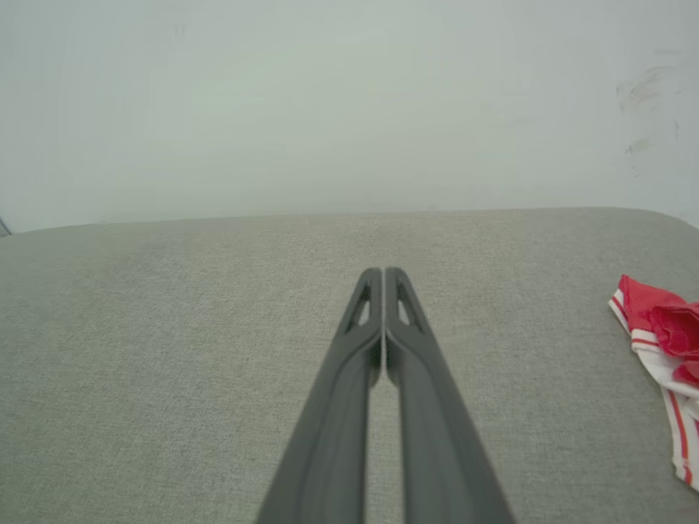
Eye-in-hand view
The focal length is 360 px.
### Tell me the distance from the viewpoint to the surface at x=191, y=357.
~31.4 cm

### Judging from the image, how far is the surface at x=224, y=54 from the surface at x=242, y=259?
~39.2 cm

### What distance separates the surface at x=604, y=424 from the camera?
~22.1 cm

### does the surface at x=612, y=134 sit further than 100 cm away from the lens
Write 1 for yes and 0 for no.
0

